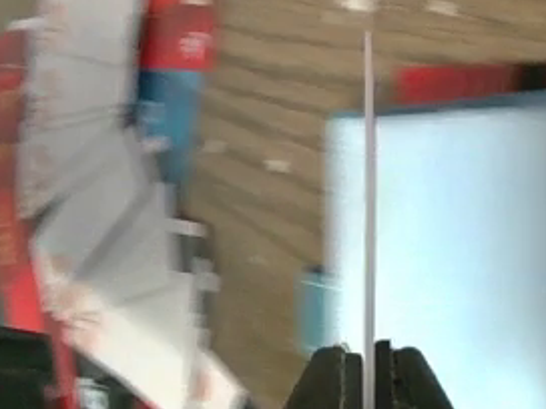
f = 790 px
[request] closest to cam between the spot at pixel (255, 395) and the spot at pixel (113, 271)?
[reply] the spot at pixel (255, 395)
[request] For this image, determine the depth of the spot at pixel (506, 245).
[reply] 15.7 centimetres
[request] Between the spot at pixel (215, 143) and the spot at pixel (404, 41), which is at greater depth?
[reply] the spot at pixel (215, 143)
[request] The spot at pixel (496, 333) nearer to the lens than the spot at pixel (55, 333)? True or false?
[reply] true
[request] How far apart are the spot at pixel (255, 395) and the spot at pixel (404, 41) in real space, point to point?
[reply] 11.8 centimetres
